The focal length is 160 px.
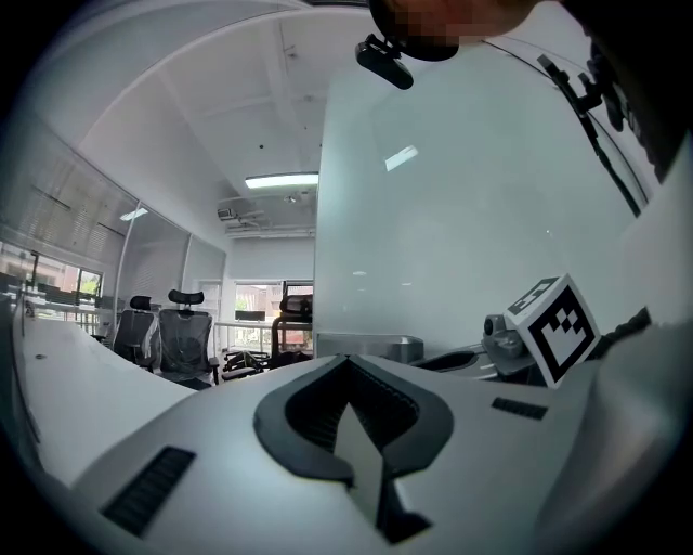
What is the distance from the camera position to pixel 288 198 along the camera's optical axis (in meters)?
2.616

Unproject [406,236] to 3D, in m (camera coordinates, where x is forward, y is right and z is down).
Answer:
(0.280, 0.104, -0.070)

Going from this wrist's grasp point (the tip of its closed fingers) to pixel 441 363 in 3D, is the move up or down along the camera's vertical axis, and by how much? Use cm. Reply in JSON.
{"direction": "down", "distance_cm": 4.1}

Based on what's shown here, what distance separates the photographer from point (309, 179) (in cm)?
221.4

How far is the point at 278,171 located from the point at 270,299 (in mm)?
3022

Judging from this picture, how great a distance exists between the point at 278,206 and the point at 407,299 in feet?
15.359

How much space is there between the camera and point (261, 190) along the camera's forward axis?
10.943 ft

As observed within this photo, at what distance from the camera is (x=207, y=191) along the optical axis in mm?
2660

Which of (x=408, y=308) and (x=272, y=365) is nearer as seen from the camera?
(x=408, y=308)

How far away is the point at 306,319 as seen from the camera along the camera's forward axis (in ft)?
3.875

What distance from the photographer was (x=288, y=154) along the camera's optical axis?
2.573 meters

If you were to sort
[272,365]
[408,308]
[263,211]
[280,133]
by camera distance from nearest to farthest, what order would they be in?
1. [408,308]
2. [272,365]
3. [280,133]
4. [263,211]

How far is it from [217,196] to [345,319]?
4555 mm

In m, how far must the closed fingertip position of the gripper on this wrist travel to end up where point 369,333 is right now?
0.166

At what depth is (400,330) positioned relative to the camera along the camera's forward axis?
10.13 inches

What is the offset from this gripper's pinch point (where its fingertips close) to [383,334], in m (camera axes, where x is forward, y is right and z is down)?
(0.152, 0.051, 0.044)

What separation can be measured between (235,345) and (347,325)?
4.663 metres

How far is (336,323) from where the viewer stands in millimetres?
280

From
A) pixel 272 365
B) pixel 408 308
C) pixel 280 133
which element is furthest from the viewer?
pixel 280 133

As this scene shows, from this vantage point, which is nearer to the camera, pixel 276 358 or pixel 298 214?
pixel 276 358

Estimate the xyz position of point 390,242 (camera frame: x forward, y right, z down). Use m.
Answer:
(0.284, 0.074, -0.060)

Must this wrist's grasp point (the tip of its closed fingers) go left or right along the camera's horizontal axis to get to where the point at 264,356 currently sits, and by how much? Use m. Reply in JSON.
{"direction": "left", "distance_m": 1.353}

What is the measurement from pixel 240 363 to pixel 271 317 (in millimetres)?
2009

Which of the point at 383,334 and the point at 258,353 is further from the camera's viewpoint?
the point at 258,353

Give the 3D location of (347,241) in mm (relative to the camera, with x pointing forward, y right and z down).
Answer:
(304, -3, -66)

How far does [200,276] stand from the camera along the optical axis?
276.3 centimetres

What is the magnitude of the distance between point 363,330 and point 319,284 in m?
0.112
